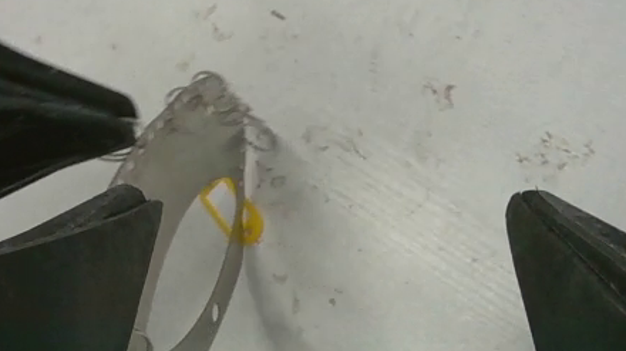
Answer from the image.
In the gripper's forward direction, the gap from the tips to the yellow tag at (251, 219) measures 4.1 in.
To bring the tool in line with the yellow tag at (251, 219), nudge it left.
